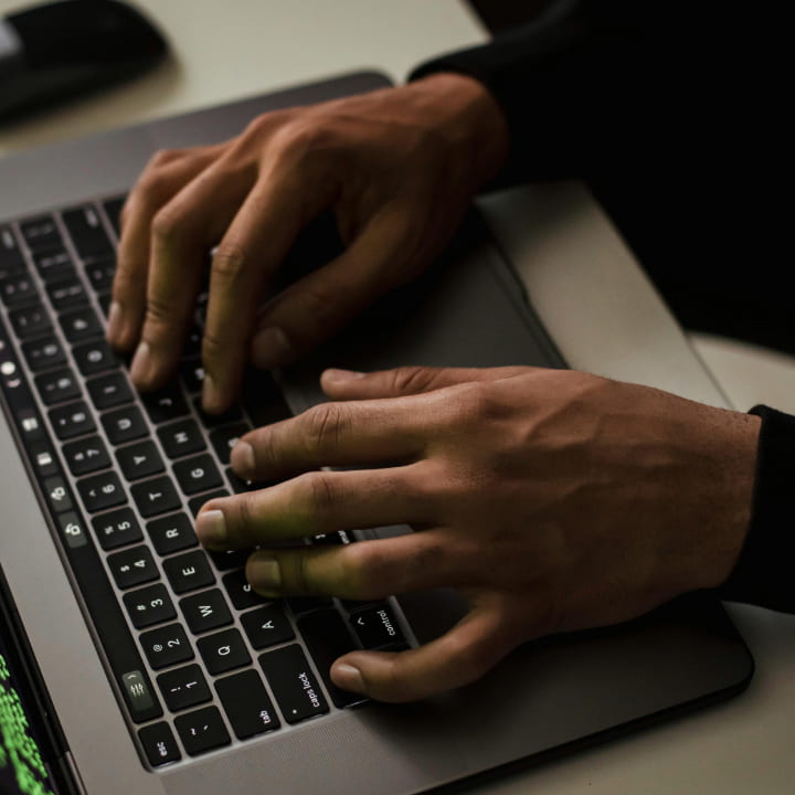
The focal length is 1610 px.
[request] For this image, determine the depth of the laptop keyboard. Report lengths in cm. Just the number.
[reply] 67.8
